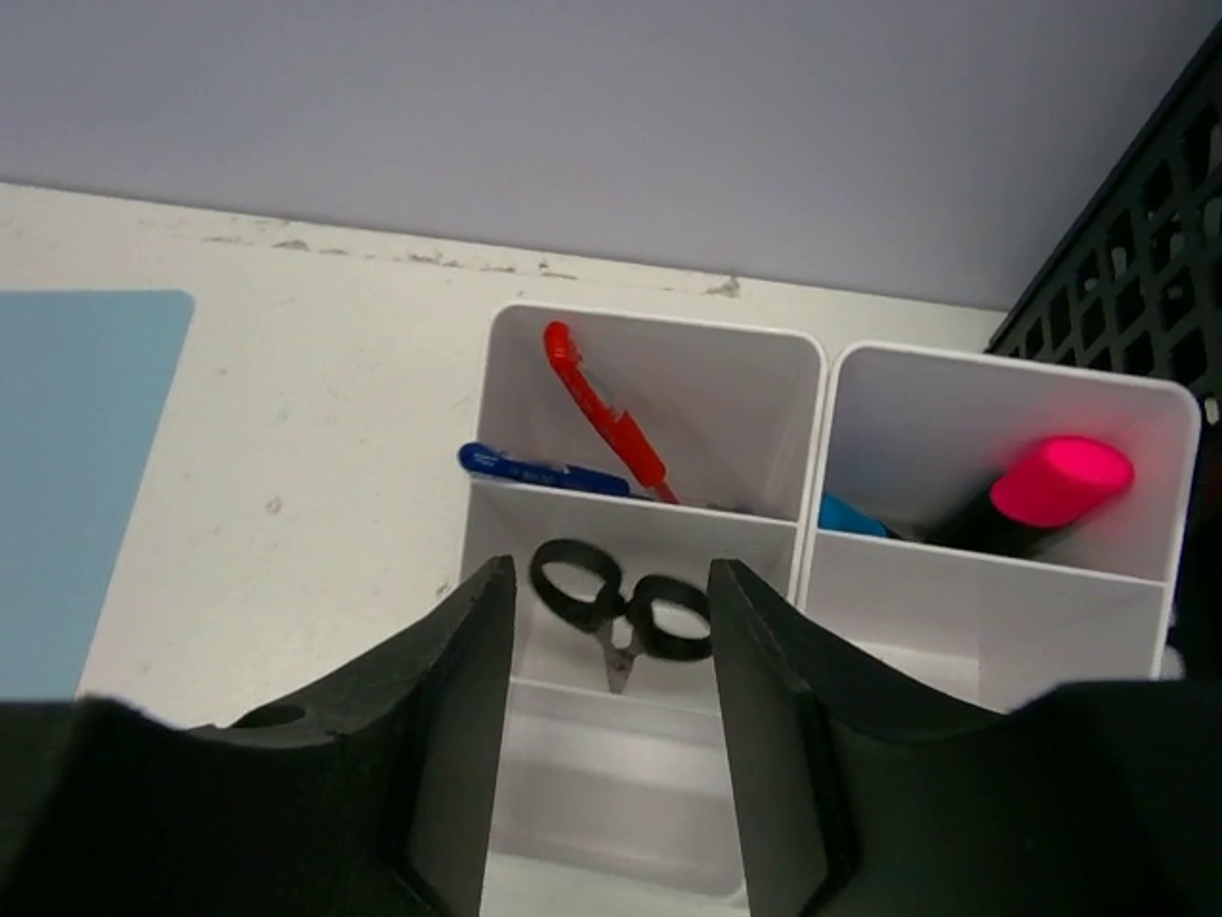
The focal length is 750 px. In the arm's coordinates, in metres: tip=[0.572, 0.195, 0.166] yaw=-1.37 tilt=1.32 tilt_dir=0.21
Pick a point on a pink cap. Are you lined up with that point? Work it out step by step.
Pink cap: at (1066, 476)
Spot straight below the gripper: (631, 710)
Offset right in the image ~ 0.130 m
Offset up in the image ~ 0.046 m
Image right, in the arm's axes = (cos(yaw), sin(yaw)) = (cos(-1.37), sin(-1.37)) = (0.199, -0.980)
Image up, in the arm's axes = (-sin(yaw), cos(yaw)) = (0.980, 0.199)
Move = offset right * image right + offset up * image up = 0.130 * (0.199, -0.980) + 0.046 * (0.980, 0.199) = (0.071, -0.118) m
New position = tip + move = (0.572, 0.195) + (0.071, -0.118) = (0.643, 0.077) m
Distance to move = sqrt(0.071**2 + (-0.118)**2) = 0.138 m
Lined up (within 0.02 m)? 0.138 >= 0.02, so no
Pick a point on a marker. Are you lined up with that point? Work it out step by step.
Marker: at (482, 459)
Spot straight below the gripper: (631, 710)
Offset right in the image ~ -0.037 m
Offset up in the image ~ 0.048 m
Image right, in the arm's axes = (cos(yaw), sin(yaw)) = (cos(-1.37), sin(-1.37)) = (0.199, -0.980)
Image up, in the arm's axes = (-sin(yaw), cos(yaw)) = (0.980, 0.199)
Move = offset right * image right + offset up * image up = -0.037 * (0.199, -0.980) + 0.048 * (0.980, 0.199) = (0.040, 0.046) m
New position = tip + move = (0.572, 0.195) + (0.040, 0.046) = (0.612, 0.241) m
Distance to move = sqrt(0.040**2 + 0.046**2) = 0.061 m
Lined up (within 0.02 m)? 0.061 >= 0.02, so no
